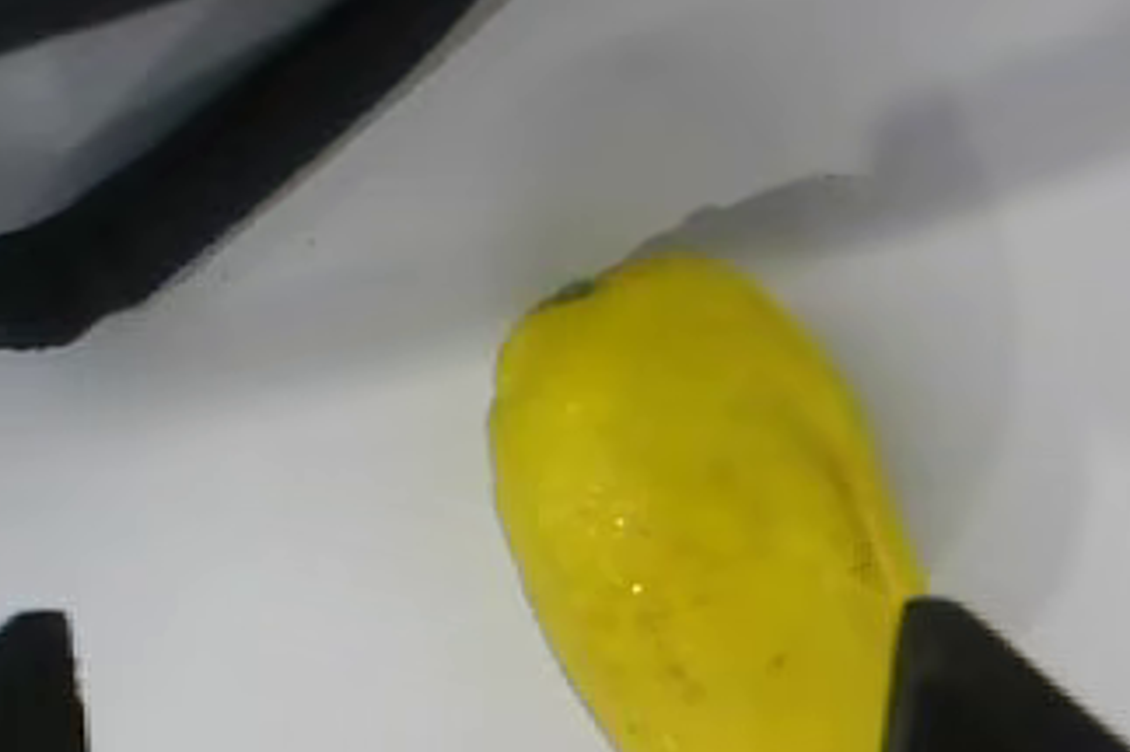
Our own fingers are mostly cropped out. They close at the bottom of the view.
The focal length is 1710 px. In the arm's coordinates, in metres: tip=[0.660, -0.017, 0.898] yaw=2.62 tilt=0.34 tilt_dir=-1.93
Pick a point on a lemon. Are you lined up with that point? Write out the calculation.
Lemon: at (701, 550)
Where the gripper would land: (498, 520)
Gap right in the picture ≈ 0.023 m
Gap up in the picture ≈ -0.002 m
Picture right, in the arm's axes = (cos(yaw), sin(yaw)) = (cos(2.62), sin(2.62)) = (-0.867, 0.498)
Picture up, in the arm's axes = (-sin(yaw), cos(yaw)) = (-0.498, -0.867)
Move = gap right × picture right + gap up × picture up = 0.023 × (-0.867, 0.498) + (-0.002) × (-0.498, -0.867) = (-0.019, 0.013) m
Target = tip + move = (0.660, -0.017) + (-0.019, 0.013) = (0.641, -0.004) m
Distance to move = √((-0.019)² + 0.013²) = 0.023 m
Lined up (within 0.02 m)? 0.023 ≥ 0.02, so no
